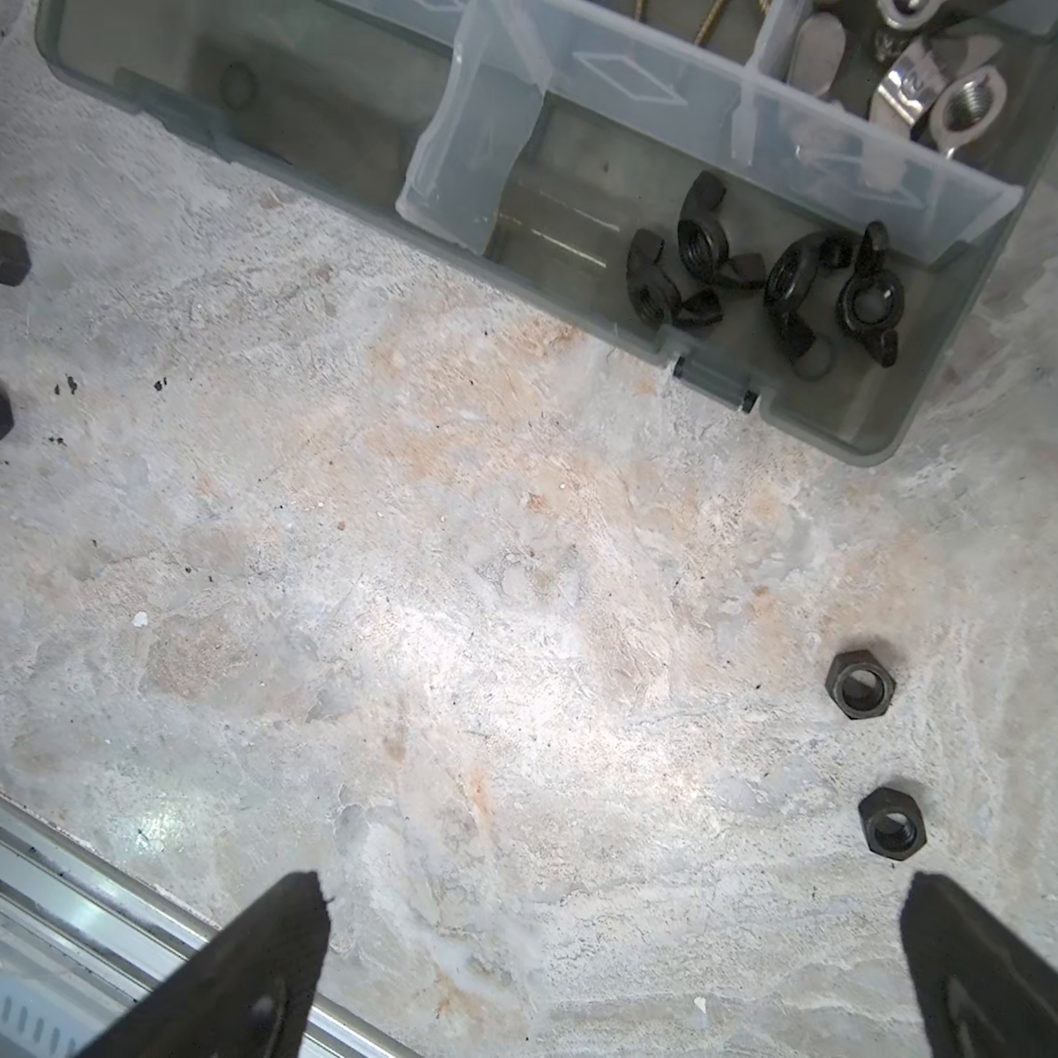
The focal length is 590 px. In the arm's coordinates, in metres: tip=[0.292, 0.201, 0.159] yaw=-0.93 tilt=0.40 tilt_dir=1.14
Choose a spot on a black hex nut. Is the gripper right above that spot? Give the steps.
Black hex nut: at (895, 828)
Spot straight below the gripper: (675, 658)
Error right in the picture ≈ 0.085 m
Error up in the picture ≈ -0.057 m
Picture right, in the arm's axes = (cos(yaw), sin(yaw)) = (cos(-0.93), sin(-0.93)) = (0.598, -0.802)
Picture up, in the arm's axes = (-sin(yaw), cos(yaw)) = (0.802, 0.598)
Move = error right * picture right + error up * picture up = 0.085 * (0.598, -0.802) + (-0.057) * (0.802, 0.598) = (0.005, -0.102) m
New position = tip + move = (0.292, 0.201) + (0.005, -0.102) = (0.297, 0.099) m
Distance to move = sqrt(0.005^2 + (-0.102)^2) = 0.102 m
Lined up (within 0.02 m)? 0.102 >= 0.02, so no
